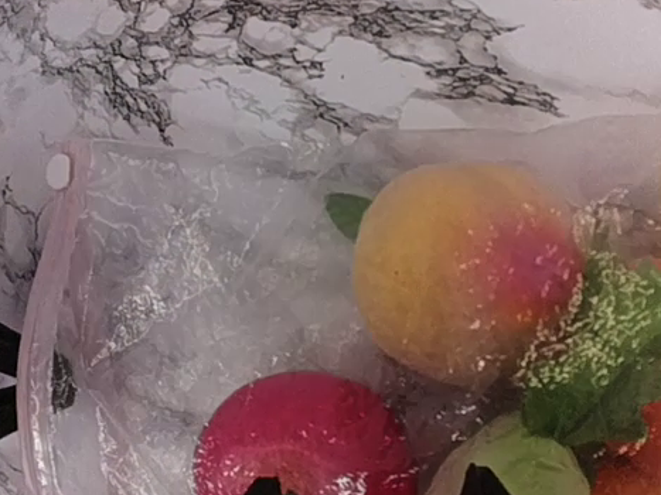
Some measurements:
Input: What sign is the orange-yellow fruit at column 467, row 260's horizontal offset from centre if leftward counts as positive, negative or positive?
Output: negative
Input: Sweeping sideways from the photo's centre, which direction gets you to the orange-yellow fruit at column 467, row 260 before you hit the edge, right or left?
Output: right
